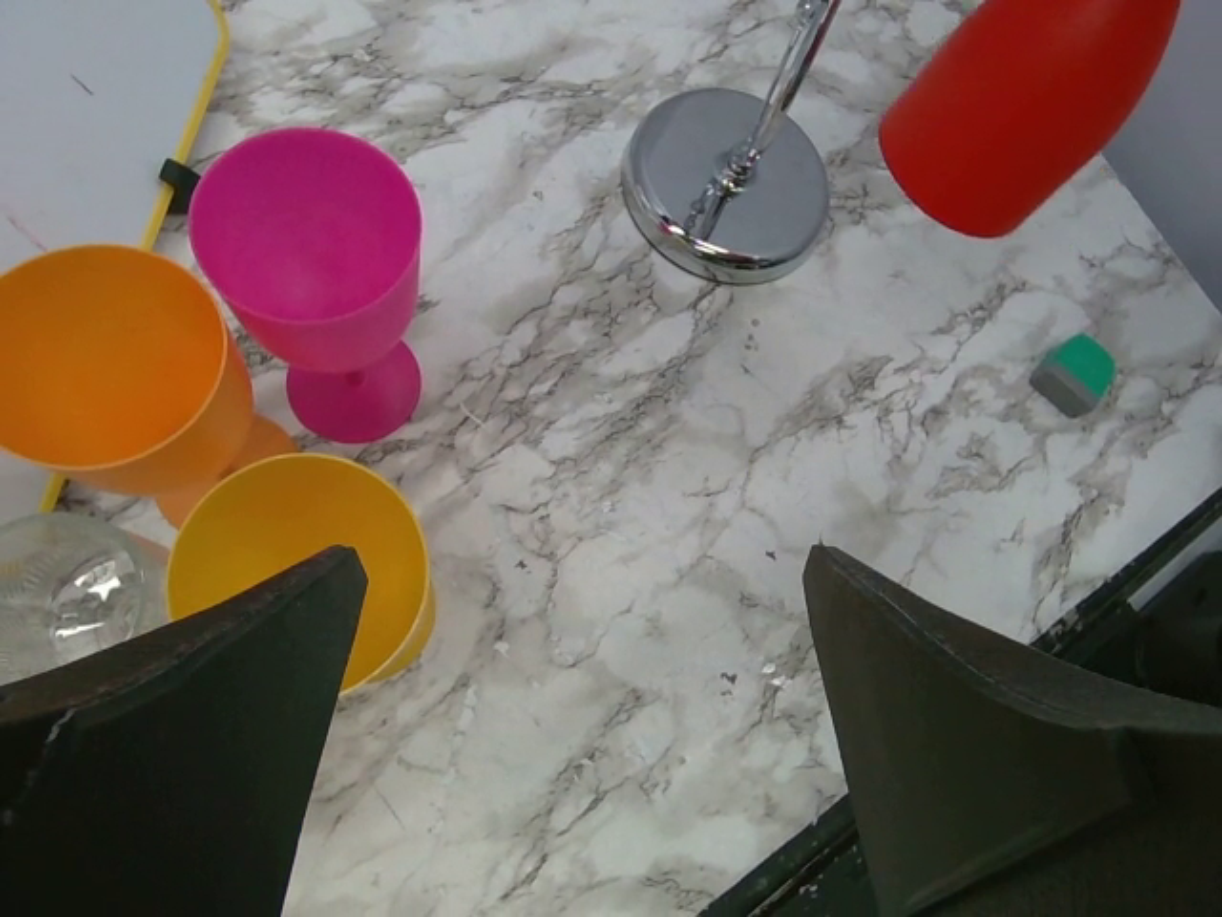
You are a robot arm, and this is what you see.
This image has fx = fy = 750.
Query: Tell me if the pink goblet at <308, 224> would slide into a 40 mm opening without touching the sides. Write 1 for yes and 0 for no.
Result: 0
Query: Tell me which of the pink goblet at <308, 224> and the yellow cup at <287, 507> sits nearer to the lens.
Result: the yellow cup
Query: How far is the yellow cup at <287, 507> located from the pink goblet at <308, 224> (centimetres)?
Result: 13 cm
